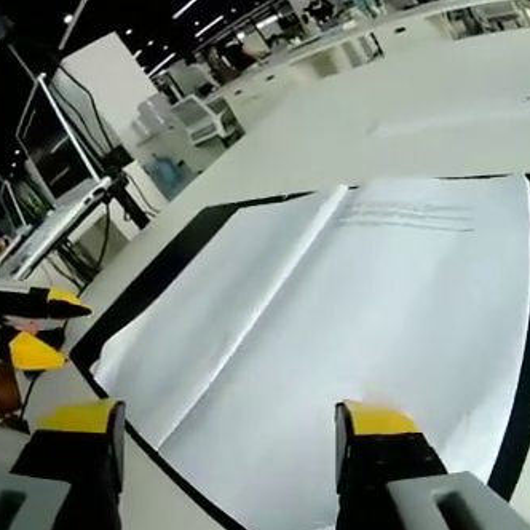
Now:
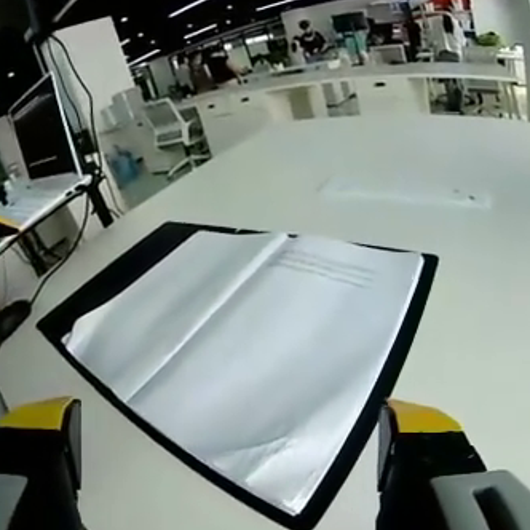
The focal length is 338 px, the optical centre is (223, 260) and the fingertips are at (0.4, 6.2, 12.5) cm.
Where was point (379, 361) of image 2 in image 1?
[522, 316]
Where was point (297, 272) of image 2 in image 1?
[371, 227]
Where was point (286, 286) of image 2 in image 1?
[362, 248]
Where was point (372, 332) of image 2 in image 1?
[501, 281]
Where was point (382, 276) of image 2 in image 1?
[484, 211]
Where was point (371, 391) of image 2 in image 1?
[523, 356]
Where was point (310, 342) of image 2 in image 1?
[417, 312]
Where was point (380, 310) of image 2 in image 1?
[499, 252]
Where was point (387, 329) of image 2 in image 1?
[518, 273]
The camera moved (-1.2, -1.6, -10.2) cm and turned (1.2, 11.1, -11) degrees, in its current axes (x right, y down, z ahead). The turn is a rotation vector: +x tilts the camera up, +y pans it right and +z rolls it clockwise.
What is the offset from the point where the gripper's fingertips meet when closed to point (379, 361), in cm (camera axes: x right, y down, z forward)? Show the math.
Same point in image 1: (522, 316)
Lens distortion: too large to triangulate
Depth ≈ 24.7 cm
Right of the camera ≈ 12.8 cm
Down from the camera ≈ 8.3 cm
Offset = (right, down, depth) - fingertips = (12.8, 8.3, 24.7) - (0.4, 6.2, 12.5) = (12.4, 2.1, 12.2) cm
Between the fingers? no
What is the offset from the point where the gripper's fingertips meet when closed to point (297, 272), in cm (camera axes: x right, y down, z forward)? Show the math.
Same point in image 1: (371, 227)
Lens distortion: noticeable, but triangulation still works here
Corrected for the turn = (371, 227) rotated by (-1.2, -11.1, 11) degrees = (301, 257)
Shift in y = 257 - 272 = -15 px
Pixels from centre = 257 - 260 = -3 px
Depth = (focal length * move down - pixels from centre * move ahead) / shift = (338 * (-1.6) - (-3) * (-10.2)) / (-15) = (-540.8 - 30.6) / (-15) = -571.4 / (-15) = 38.1 cm
Right of the camera ≈ 8.6 cm
Down from the camera ≈ 1.3 cm
Offset = (right, down, depth) - fingertips = (8.6, 1.3, 38.1) - (0.4, 6.2, 12.5) = (8.2, -4.9, 25.6) cm
Between the fingers? no
